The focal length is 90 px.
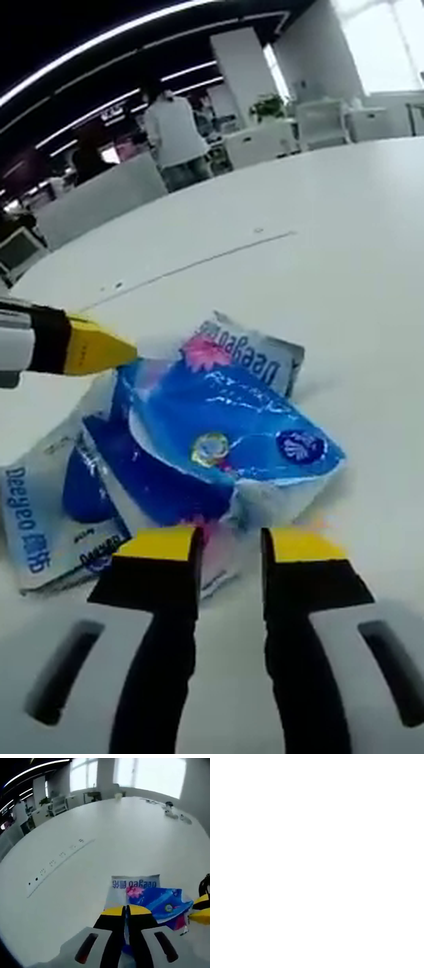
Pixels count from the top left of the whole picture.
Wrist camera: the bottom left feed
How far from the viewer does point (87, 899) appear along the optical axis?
0.176 metres

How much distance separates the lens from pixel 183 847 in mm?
266

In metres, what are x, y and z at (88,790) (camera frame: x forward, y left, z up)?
(2.383, 0.689, 2.391)

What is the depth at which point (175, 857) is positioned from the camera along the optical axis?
0.765ft

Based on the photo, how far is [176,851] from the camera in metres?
0.250

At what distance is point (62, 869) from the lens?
23.5 cm

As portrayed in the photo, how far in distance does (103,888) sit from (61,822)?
50.9cm

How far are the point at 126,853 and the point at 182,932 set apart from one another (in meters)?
0.246

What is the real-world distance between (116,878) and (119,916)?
0.109 m

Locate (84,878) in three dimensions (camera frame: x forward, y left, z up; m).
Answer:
(0.212, 0.047, -0.034)

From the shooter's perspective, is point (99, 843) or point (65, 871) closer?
point (65, 871)

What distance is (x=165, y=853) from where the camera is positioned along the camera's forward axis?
9.72 inches

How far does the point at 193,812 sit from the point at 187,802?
249 millimetres

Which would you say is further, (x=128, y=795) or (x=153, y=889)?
(x=128, y=795)

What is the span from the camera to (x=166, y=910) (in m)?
0.117

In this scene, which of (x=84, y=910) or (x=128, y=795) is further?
(x=128, y=795)

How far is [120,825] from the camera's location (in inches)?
15.22
